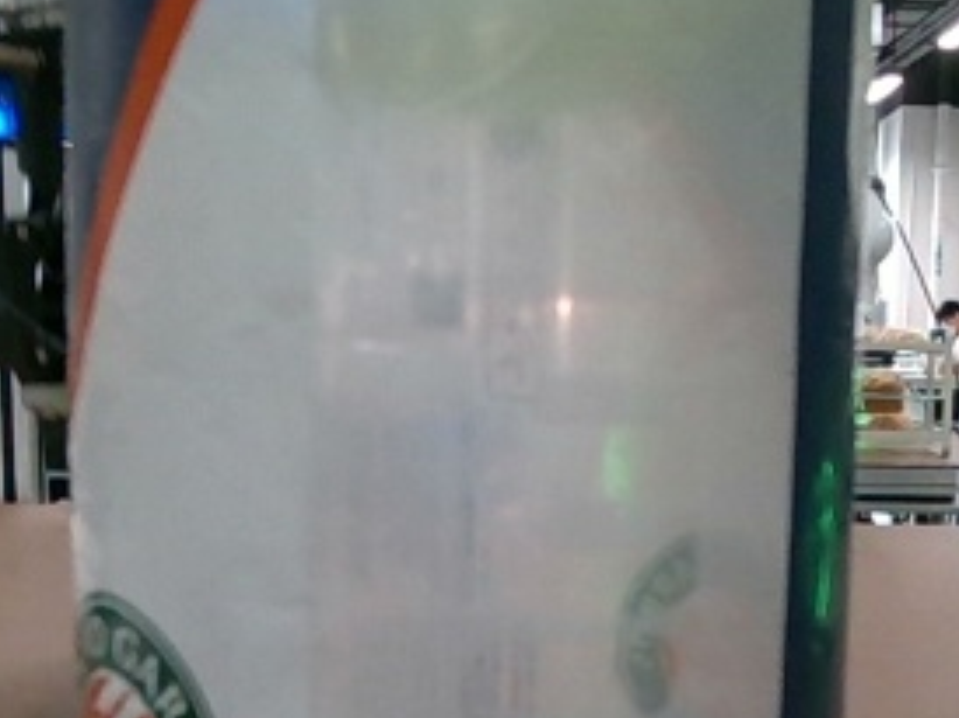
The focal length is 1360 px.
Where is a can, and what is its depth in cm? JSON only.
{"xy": [470, 131], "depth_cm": 9.4}
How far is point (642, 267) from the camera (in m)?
0.098
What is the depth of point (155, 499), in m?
0.104
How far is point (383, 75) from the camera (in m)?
0.093
